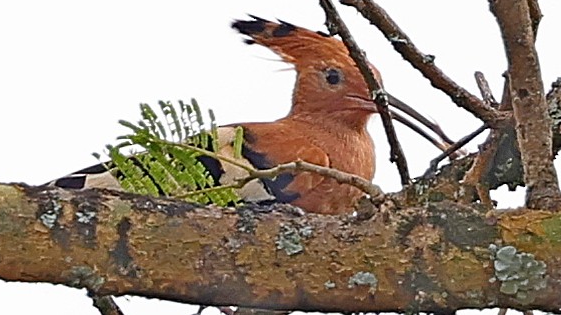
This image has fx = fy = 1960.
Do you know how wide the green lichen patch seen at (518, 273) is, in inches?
Something like 1.0 in.
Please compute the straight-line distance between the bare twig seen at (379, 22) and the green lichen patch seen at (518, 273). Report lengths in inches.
Just about 8.5 in.
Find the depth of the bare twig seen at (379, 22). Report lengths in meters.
Roughly 1.007 m.
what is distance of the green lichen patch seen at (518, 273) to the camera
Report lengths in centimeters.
The camera is 83.2 cm from the green lichen patch seen at (518, 273).
